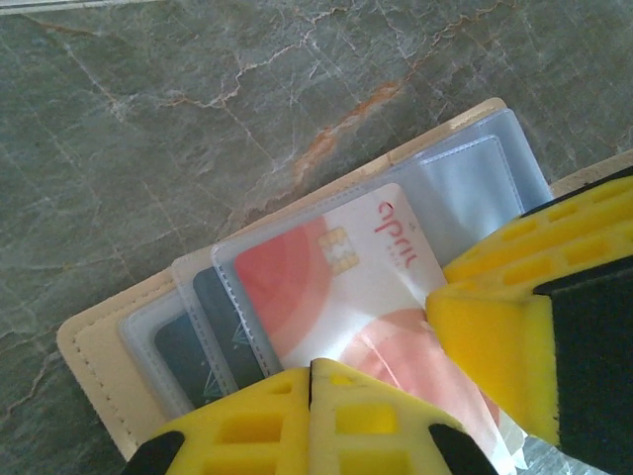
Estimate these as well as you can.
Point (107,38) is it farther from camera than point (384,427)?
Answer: yes
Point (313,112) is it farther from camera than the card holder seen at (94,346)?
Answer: yes
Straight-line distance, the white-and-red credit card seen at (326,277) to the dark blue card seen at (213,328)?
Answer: 3.1 centimetres
